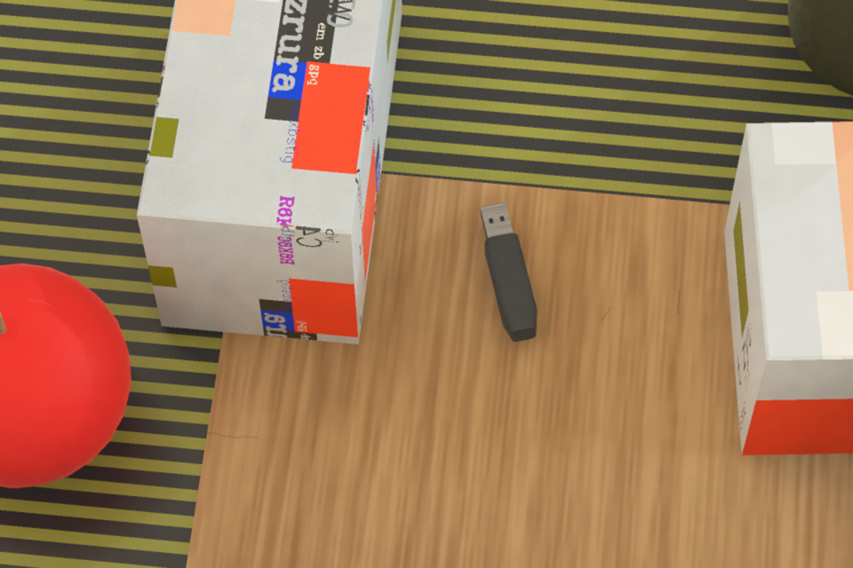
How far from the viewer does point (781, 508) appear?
2.524ft

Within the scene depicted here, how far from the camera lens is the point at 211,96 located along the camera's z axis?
0.749 metres

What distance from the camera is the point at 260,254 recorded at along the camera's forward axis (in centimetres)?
74.6

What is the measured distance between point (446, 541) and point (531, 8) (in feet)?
0.622

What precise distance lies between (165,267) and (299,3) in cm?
8.7

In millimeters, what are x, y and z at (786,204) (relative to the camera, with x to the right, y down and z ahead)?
(103, -23, 738)

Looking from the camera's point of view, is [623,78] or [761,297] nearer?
[761,297]

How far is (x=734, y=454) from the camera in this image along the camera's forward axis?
2.550 feet

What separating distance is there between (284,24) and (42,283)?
0.104m

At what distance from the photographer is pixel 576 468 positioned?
776mm

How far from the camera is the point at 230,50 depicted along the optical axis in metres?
0.756

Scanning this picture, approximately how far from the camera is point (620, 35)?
2.773 ft

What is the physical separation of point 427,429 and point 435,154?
9.6 centimetres

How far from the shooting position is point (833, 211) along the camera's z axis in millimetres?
737

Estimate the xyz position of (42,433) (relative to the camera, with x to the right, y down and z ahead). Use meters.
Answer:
(-0.109, 0.042, 0.731)

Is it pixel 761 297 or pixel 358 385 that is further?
pixel 358 385

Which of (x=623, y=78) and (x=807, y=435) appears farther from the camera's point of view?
(x=623, y=78)

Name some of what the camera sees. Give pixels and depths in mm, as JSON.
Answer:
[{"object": "plug", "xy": [508, 273], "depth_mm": 792}]
